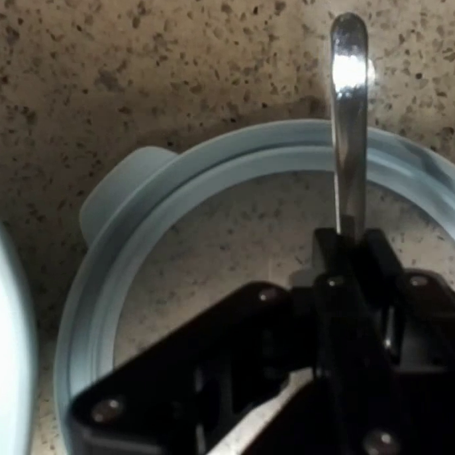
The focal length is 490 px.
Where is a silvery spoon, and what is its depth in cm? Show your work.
Location: (350, 118)
Opposite edges: (332, 128), (366, 127)
Apparent size = √((366 − 332)² + (128 − 127)²) = 34 px
Actual size ≈ 1.1 cm
Depth = focal length × actual size ÷ apparent size = 490 × 1.1 ÷ 34 = 15.9 cm
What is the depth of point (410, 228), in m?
0.20
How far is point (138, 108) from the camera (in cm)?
19.3
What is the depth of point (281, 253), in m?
0.19
